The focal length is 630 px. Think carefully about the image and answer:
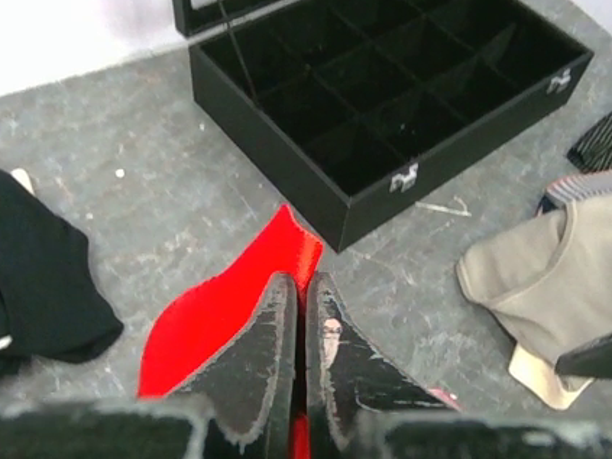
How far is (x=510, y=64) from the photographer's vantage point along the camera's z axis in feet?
2.27

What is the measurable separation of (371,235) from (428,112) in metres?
0.14

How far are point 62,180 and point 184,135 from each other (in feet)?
0.41

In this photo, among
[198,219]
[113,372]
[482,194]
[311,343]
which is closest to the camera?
[311,343]

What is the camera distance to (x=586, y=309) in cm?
50.0

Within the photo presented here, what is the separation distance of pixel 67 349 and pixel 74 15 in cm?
36.3

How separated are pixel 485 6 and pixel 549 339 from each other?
404mm

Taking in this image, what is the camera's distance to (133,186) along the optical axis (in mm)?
599

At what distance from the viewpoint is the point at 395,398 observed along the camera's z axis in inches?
3.04

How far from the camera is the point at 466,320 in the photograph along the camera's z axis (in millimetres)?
546

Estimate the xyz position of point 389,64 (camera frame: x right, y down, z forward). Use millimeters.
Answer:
(87, -171, 642)

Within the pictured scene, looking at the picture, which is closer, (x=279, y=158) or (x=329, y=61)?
(x=279, y=158)

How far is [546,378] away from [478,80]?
316 mm

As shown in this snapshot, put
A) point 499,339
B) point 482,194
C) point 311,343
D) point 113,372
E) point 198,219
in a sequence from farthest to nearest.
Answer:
point 482,194
point 198,219
point 499,339
point 113,372
point 311,343

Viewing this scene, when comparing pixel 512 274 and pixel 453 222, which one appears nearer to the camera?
pixel 512 274

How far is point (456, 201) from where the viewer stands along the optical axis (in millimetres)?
619

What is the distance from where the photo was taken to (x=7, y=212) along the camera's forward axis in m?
0.52

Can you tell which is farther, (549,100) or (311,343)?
(549,100)

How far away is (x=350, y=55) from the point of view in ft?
2.09

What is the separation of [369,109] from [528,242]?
0.666 feet

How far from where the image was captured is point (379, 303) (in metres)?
0.55

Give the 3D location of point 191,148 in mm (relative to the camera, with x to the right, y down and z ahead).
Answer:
(-115, -82, 631)

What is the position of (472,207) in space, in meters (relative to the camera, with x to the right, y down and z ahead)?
(0.164, -0.022, 0.616)
